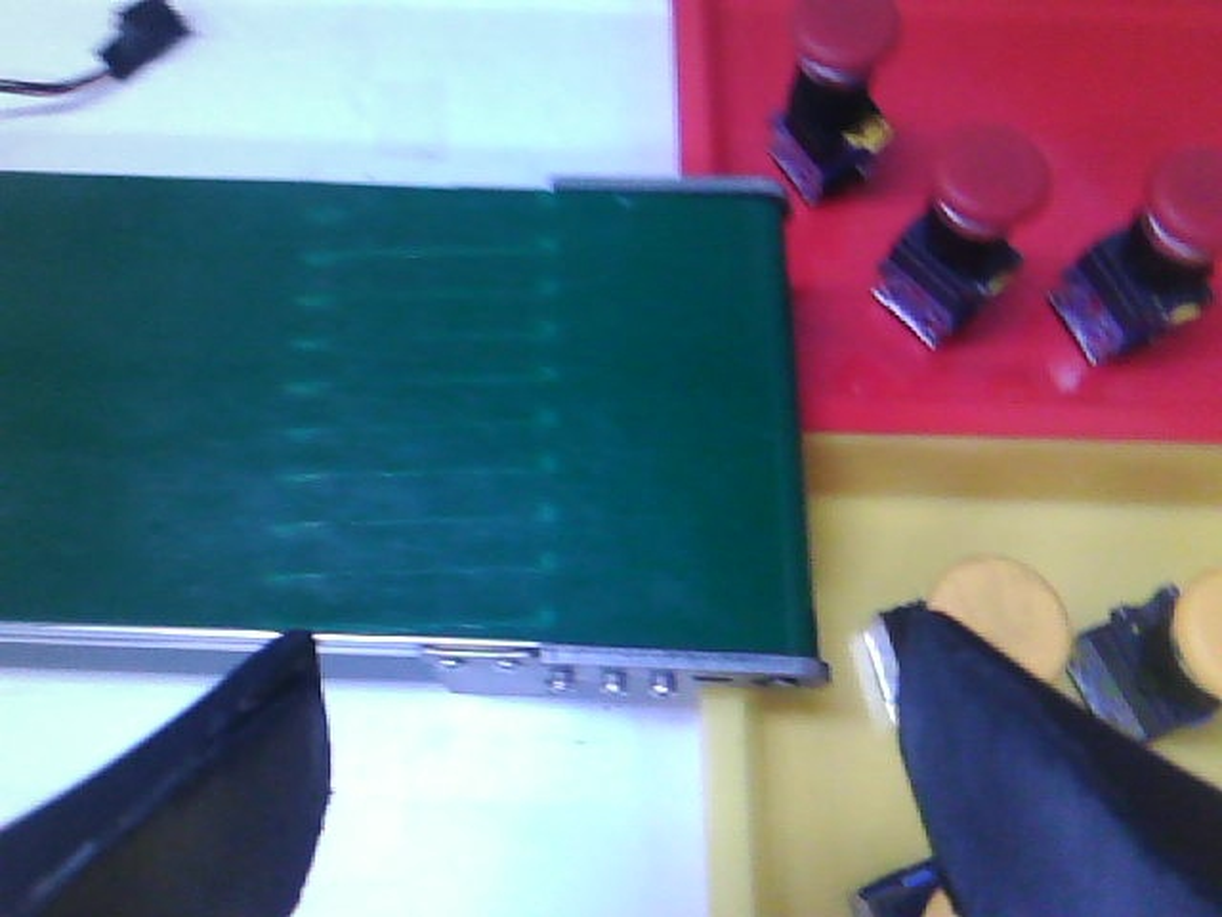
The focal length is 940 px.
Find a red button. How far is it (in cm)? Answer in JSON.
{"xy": [990, 180], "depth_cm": 30.9}
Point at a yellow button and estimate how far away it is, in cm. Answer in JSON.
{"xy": [995, 597], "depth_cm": 25.8}
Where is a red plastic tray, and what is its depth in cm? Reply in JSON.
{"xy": [1114, 81], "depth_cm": 42.6}
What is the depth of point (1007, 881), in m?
0.09
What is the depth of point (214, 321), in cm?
29.3
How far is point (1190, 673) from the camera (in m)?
0.27
